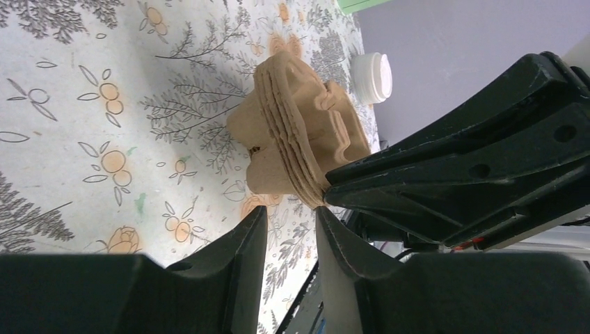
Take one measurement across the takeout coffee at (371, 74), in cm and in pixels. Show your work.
Physical size ≈ 8.8 cm
Edge pixels: (368, 53), (375, 103)
Size in the image = sqrt((375 - 368)^2 + (103 - 53)^2) = 50 px
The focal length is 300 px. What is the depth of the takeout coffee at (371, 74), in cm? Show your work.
Depth = focal length * physical size / size in the image = 300 * 8.8 / 50 = 52.8 cm
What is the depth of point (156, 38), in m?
0.184
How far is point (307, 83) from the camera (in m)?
0.215
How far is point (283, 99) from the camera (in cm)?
16.9
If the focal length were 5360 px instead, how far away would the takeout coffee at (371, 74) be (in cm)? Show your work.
Depth = focal length * physical size / size in the image = 5360 * 8.8 / 50 = 943.4 cm
